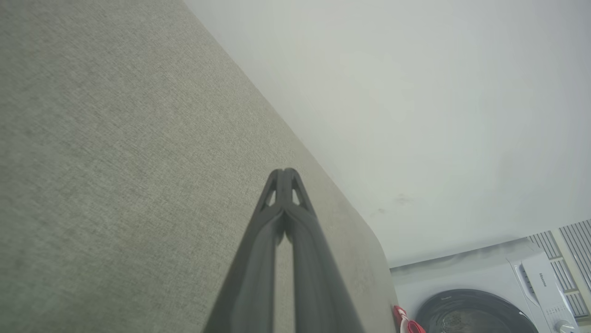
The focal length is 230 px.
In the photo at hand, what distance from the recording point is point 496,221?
901mm

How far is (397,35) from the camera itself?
1.730 feet

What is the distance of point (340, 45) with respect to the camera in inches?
21.63

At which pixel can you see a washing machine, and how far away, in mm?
[484,296], 879 mm

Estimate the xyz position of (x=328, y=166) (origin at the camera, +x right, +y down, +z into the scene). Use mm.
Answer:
(120, 29, 789)

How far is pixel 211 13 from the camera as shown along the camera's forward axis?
0.52 metres

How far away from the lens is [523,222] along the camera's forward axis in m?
0.89

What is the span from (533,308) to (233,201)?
1228mm

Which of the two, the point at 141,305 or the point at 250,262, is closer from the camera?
the point at 250,262

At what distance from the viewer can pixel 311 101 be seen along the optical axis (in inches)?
25.31

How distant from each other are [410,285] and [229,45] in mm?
1249

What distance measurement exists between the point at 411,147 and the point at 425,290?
748mm

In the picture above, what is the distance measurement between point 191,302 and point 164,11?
33.4 centimetres

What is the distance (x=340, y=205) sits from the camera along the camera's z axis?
497mm

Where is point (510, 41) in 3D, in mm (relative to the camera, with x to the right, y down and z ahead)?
(525, -281, 517)

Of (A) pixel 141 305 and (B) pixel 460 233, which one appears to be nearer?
(A) pixel 141 305

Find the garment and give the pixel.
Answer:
(406,323)

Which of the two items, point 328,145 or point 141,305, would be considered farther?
point 328,145

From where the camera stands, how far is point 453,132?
677 millimetres
